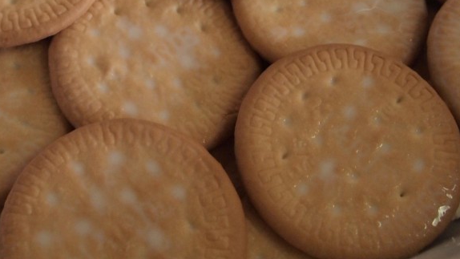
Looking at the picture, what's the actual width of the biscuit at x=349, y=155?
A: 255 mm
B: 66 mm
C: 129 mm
B
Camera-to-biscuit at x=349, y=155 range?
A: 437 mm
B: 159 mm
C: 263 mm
C
